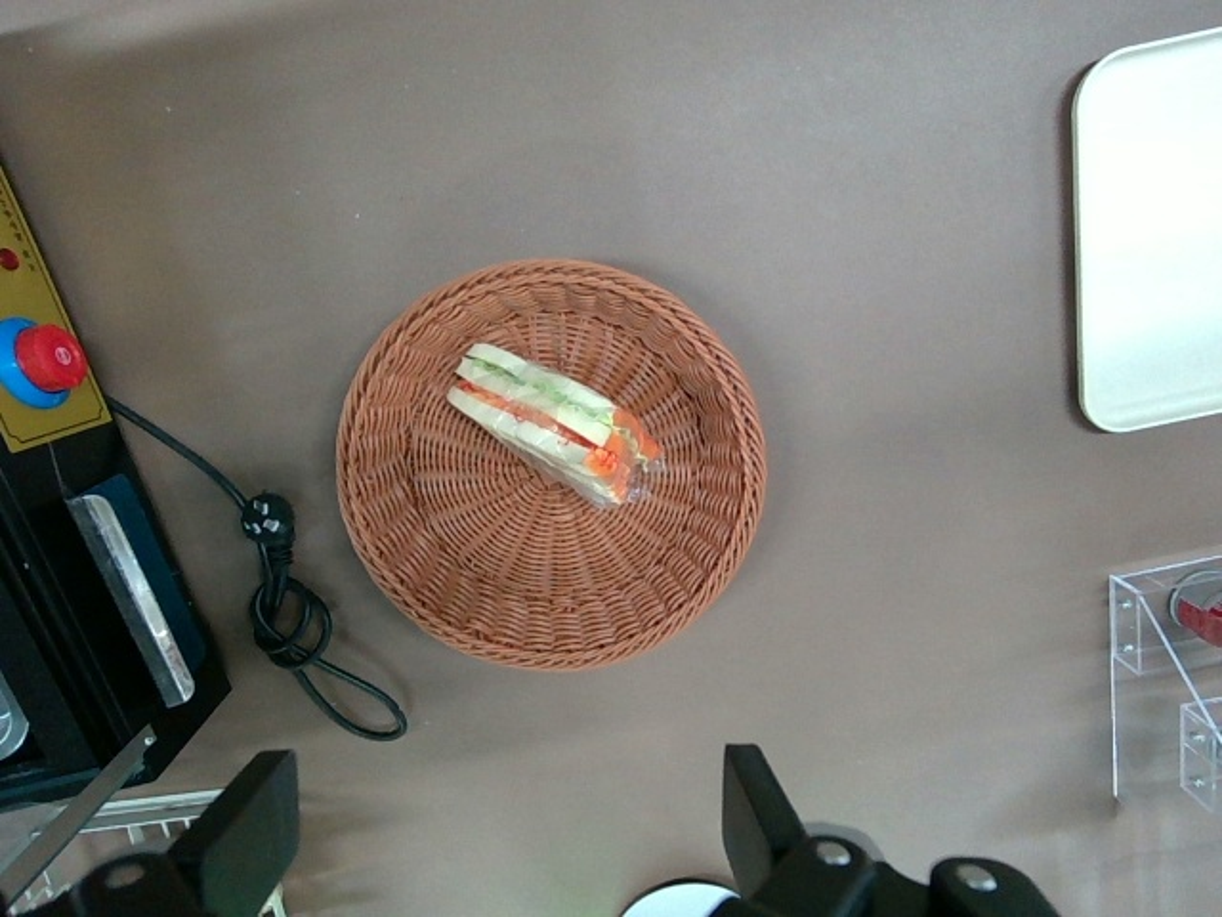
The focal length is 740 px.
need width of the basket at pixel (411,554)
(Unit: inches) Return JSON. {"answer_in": 11.5}
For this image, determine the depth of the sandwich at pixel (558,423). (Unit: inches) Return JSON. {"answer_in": 17.1}
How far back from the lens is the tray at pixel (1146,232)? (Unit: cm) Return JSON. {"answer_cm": 52.6}
